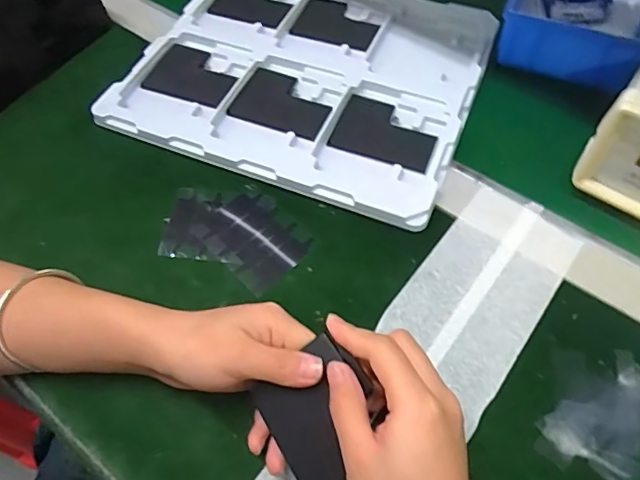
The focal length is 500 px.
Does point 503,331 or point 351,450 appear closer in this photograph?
point 351,450

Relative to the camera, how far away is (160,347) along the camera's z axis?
0.960ft

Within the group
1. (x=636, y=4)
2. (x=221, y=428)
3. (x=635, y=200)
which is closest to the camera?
(x=221, y=428)

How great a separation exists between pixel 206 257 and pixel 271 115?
0.155 meters

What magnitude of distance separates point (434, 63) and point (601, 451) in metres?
0.358

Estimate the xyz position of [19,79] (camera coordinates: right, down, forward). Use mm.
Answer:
(-300, -161, 491)

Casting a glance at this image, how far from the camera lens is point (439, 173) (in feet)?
1.373

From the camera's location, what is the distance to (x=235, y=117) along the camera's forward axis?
0.462m

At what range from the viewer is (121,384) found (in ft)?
1.090

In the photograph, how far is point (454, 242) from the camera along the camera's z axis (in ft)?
1.284

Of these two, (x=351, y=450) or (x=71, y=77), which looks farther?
(x=71, y=77)

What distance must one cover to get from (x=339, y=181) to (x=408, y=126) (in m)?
0.092

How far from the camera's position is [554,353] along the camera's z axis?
34.5 centimetres

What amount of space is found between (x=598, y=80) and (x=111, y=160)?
45.0 cm

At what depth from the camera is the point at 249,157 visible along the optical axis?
0.423m

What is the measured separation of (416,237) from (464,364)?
0.102m

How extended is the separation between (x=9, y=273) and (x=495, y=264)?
0.344m

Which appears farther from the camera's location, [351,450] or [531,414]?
[531,414]

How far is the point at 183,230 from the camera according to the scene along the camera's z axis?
15.89 inches

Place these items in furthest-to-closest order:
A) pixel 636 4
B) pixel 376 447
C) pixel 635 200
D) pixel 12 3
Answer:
pixel 636 4, pixel 12 3, pixel 635 200, pixel 376 447

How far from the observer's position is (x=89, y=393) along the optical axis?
0.335 metres

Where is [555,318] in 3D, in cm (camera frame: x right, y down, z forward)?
(16.9, 5.6, 35.7)

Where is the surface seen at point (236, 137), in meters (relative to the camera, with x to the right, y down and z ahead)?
(-0.075, -0.093, 0.442)
